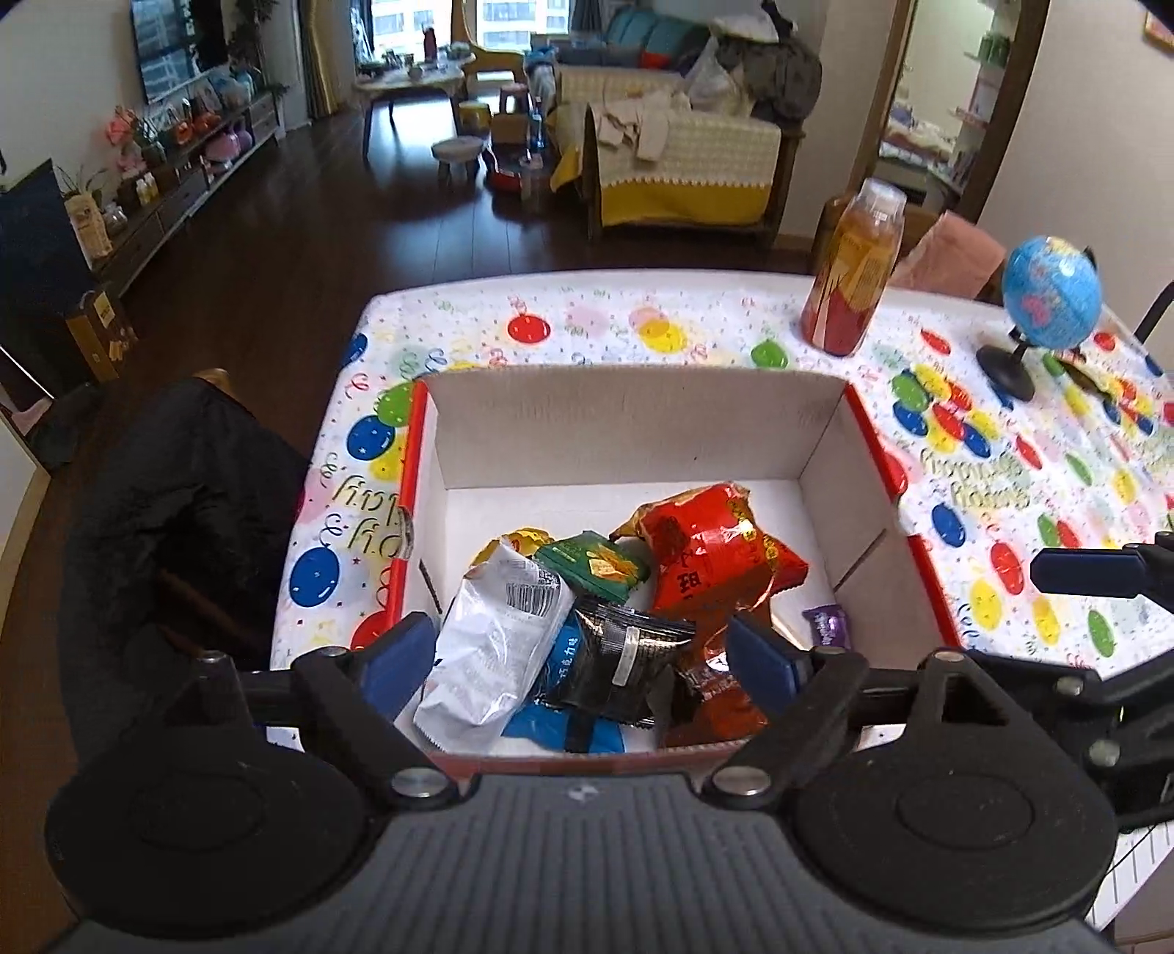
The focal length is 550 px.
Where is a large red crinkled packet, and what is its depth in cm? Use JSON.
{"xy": [719, 564], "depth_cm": 29.7}
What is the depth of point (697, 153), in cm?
165.6
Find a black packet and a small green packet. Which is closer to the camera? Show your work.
Black packet: at (625, 647), depth ≈ 23.8 cm
Small green packet: at (588, 561), depth ≈ 29.2 cm
Depths: 23.8 < 29.2
Closer: black packet
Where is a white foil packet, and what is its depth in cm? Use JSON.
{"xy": [503, 621], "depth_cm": 28.7}
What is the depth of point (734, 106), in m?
1.626
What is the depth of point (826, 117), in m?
1.631
